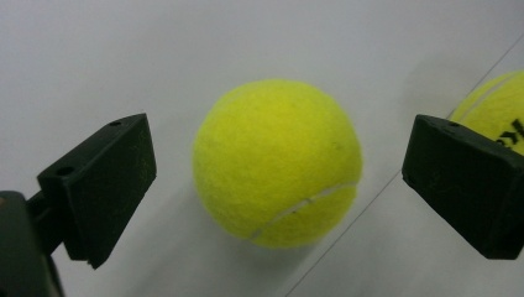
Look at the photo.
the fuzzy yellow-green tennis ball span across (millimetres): 59
